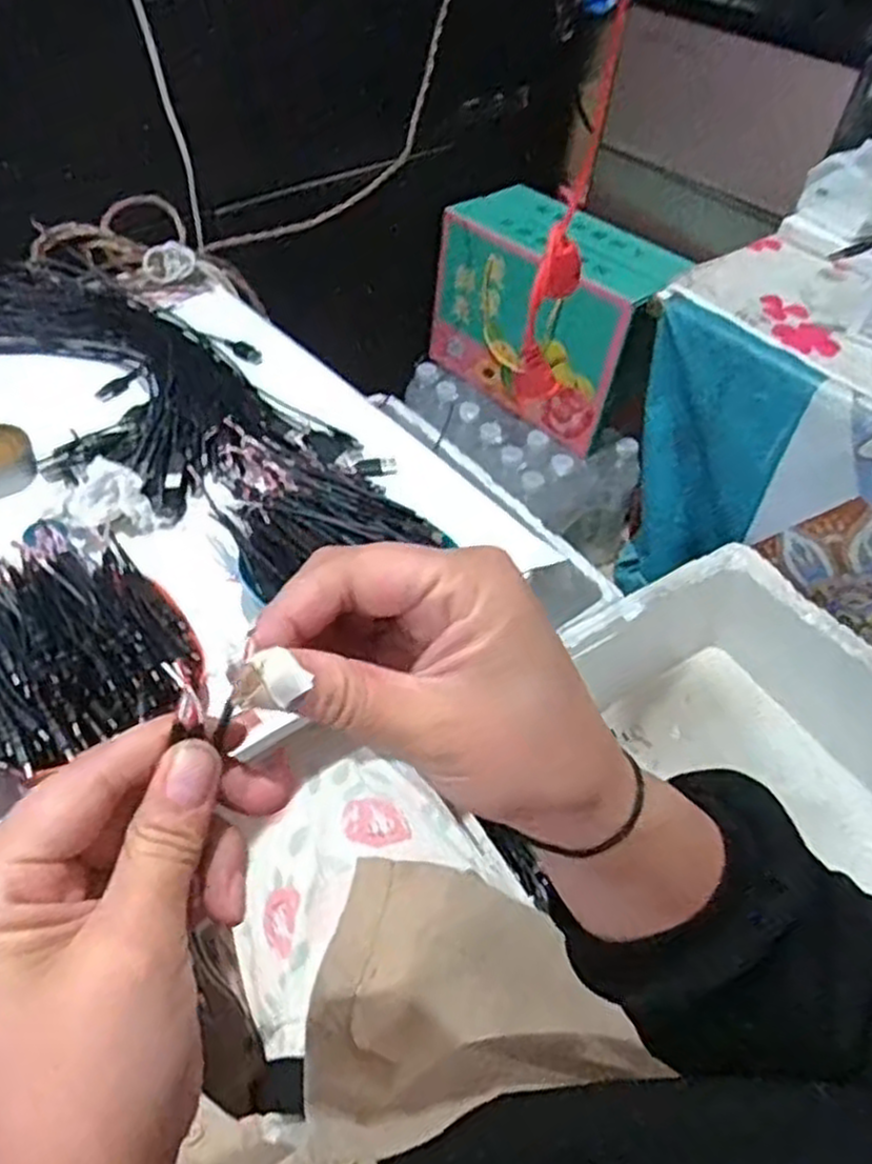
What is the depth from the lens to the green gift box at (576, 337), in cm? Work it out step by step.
Edge pixels: (437, 264), (649, 362)
Real span across the line of sight ≈ 33.8 cm
Span in the image = √((649 - 437)² + (362 - 264)²) = 234 px
Focal length ≈ 810 px
Distance from the camera = focal length · real span / span in the image = 810 · 33.8 / 234 = 117.0 cm
